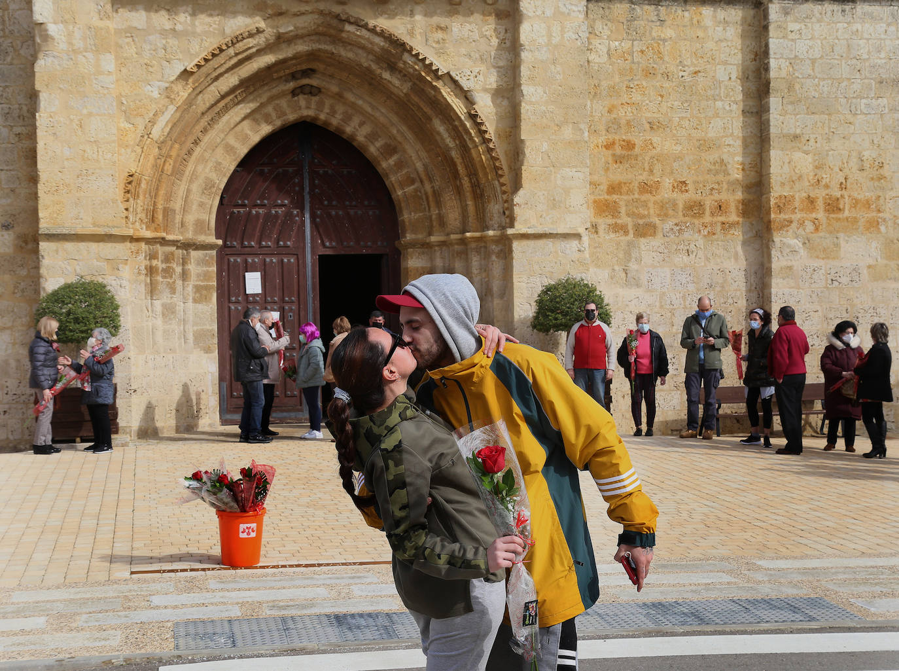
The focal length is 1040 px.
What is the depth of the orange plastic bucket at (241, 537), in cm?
591.0
